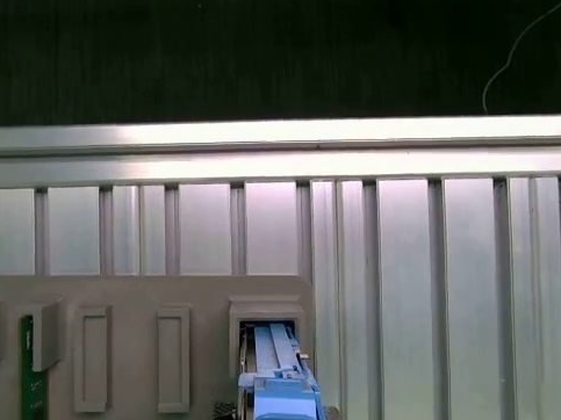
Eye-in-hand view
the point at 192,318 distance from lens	26.0 cm
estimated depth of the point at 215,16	108.2 cm
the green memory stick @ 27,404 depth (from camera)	23.4 cm
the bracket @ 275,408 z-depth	12.0 cm
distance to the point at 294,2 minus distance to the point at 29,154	83.2 cm
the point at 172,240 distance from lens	27.1 cm
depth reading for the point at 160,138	27.2 cm
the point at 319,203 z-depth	28.0 cm
